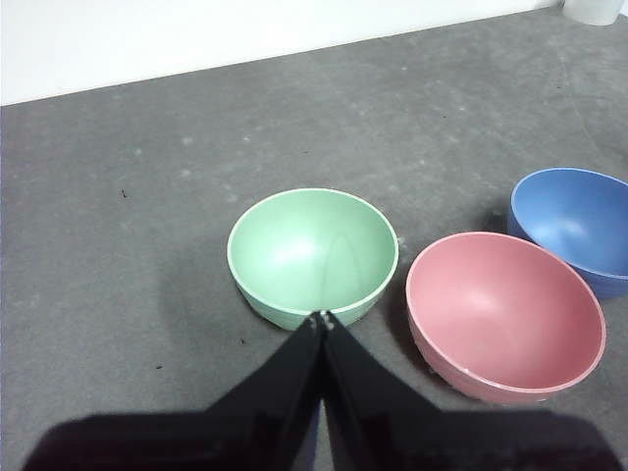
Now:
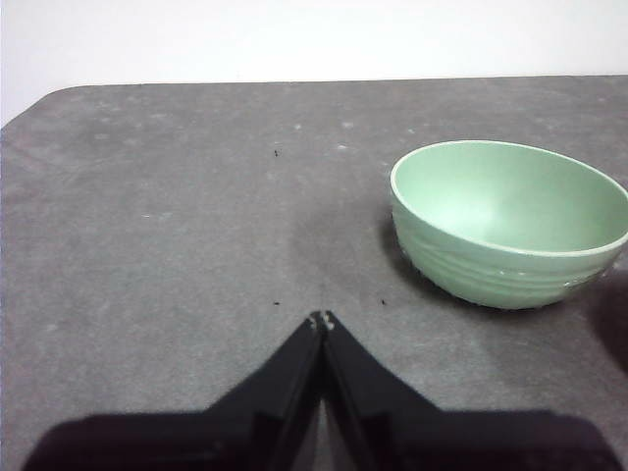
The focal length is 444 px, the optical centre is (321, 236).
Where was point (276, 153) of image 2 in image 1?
[123, 193]
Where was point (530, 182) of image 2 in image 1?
[335, 216]
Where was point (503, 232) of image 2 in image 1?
[324, 254]
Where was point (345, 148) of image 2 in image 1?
[190, 174]
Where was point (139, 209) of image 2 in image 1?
[7, 297]
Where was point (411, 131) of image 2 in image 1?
[247, 140]
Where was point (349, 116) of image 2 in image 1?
[187, 127]
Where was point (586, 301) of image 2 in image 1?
[382, 300]
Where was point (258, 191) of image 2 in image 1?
[117, 248]
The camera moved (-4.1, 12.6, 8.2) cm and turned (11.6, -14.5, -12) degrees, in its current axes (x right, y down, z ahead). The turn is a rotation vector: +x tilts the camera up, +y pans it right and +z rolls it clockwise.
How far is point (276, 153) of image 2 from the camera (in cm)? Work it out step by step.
In image 1: (123, 193)
Lens distortion: small
Corrected for the turn = (123, 193) rotated by (-11.6, 14.5, 12) degrees = (250, 257)
Parallax in y = 257 − 153 = 104 px
Pixels from centre = 257 − 236 = 21 px
Depth = (focal length × move down − pixels from centre × move ahead) ÷ parallax = (444 × 12.6 − 21 × 8.2) ÷ 104 = (5594.4 − 172.2) ÷ 104 = 5422.2 ÷ 104 = 52.1 cm
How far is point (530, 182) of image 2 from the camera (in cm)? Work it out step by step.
In image 1: (335, 216)
Lens distortion: small
Corrected for the turn = (335, 216) rotated by (-11.6, 14.5, 12) degrees = (446, 323)
Parallax in y = 323 − 182 = 141 px
Pixels from centre = 323 − 236 = 87 px
Depth = (focal length × move down − pixels from centre × move ahead) ÷ parallax = (444 × 12.6 − 87 × 8.2) ÷ 141 = (5594.4 − 713.4) ÷ 141 = 4881 ÷ 141 = 34.6 cm
